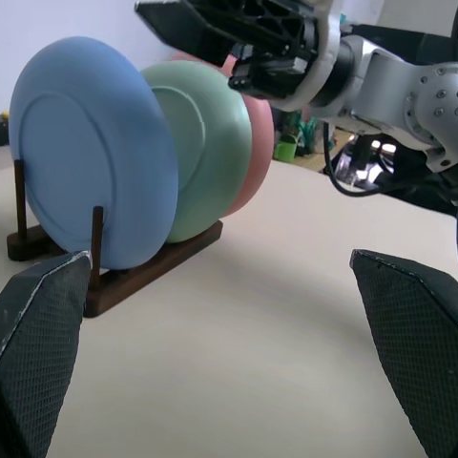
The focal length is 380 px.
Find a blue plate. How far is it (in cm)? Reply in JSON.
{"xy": [90, 135], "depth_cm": 24.7}
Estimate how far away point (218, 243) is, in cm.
43.0
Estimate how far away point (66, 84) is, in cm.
24.6
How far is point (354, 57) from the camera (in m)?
0.250
